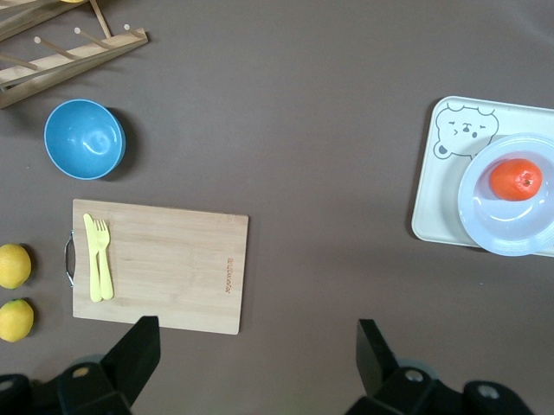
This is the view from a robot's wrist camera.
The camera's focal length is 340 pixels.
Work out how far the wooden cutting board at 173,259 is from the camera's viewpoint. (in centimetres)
63.8 centimetres
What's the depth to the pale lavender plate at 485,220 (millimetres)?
627 millimetres
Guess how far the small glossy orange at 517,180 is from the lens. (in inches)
21.8 inches
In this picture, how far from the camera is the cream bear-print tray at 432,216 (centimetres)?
62.7 centimetres
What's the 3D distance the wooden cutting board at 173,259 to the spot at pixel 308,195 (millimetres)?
284 millimetres
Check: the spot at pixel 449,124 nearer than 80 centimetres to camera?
yes
